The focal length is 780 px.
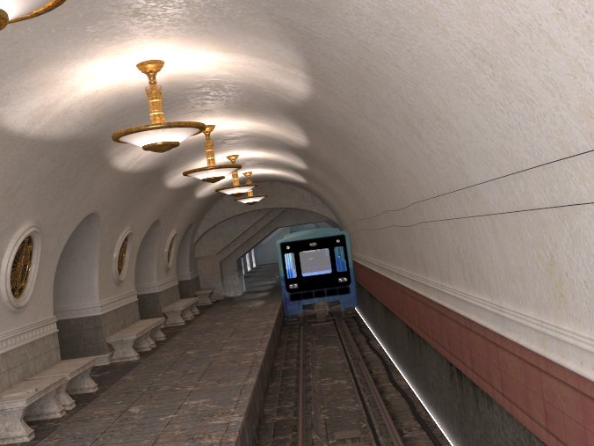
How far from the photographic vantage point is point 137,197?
15.9 m

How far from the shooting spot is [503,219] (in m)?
5.50

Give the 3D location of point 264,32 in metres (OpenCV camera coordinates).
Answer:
(-0.28, -1.63, 6.69)

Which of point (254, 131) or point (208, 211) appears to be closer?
point (254, 131)

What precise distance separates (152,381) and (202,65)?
573 centimetres

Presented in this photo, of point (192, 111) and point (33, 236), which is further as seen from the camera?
point (192, 111)

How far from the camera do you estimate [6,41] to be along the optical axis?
6.31m

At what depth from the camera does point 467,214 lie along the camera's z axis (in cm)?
656

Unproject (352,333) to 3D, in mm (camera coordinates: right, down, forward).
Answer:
(1568, 3125, 22005)

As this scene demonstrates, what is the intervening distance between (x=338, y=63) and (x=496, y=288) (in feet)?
7.38

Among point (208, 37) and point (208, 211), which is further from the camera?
point (208, 211)

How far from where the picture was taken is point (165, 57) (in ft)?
26.7

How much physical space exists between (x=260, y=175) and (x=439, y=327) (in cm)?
1532

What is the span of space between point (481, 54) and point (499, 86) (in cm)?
21

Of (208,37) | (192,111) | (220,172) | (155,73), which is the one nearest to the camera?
(208,37)

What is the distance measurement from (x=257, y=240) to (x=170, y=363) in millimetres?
16146

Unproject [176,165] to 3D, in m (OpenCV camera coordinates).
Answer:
(-2.53, -1.19, 16.23)

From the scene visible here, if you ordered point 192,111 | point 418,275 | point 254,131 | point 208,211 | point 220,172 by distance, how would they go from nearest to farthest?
1. point 418,275
2. point 192,111
3. point 220,172
4. point 254,131
5. point 208,211

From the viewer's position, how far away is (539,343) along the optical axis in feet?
17.4

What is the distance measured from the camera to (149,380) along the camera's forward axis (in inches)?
486

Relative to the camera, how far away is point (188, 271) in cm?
2693

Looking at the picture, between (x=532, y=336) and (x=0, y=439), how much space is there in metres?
6.48

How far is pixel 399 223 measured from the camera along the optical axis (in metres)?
11.2
